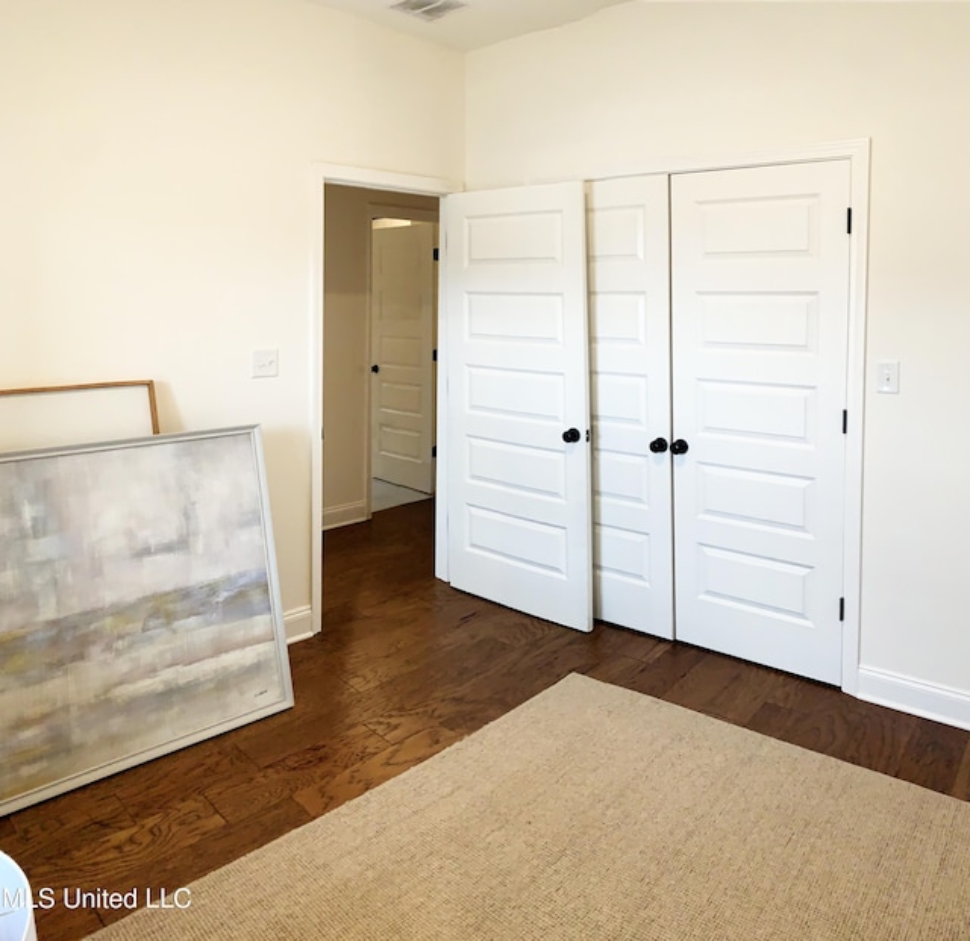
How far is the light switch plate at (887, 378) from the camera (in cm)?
300.0
